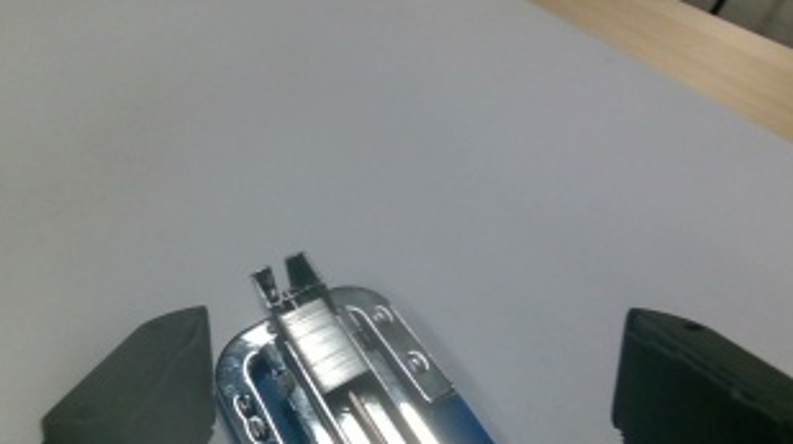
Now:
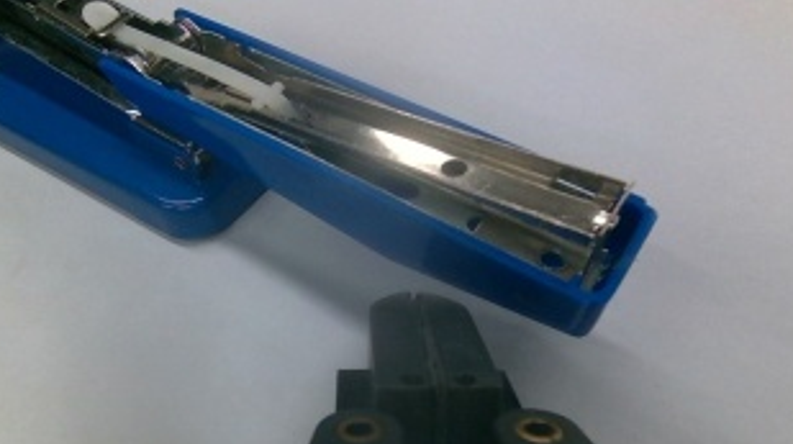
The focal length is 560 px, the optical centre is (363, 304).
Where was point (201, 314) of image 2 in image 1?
out of view
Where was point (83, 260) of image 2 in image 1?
out of view
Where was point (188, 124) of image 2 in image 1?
out of view
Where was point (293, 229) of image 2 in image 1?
out of view
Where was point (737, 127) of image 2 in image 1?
out of view
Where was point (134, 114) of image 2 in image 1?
out of view
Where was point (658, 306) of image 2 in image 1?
out of view
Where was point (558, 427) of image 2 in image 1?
on the gripper
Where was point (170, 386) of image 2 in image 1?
out of view
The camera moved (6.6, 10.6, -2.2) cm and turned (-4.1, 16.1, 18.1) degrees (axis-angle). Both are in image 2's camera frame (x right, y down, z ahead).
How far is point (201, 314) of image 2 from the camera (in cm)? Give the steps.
Match in image 1: out of view, so can't triangulate
Depth by eye ≈ 12.2 cm
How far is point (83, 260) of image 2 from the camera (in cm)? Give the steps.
Match in image 1: out of view, so can't triangulate
Depth by eye ≈ 13.0 cm
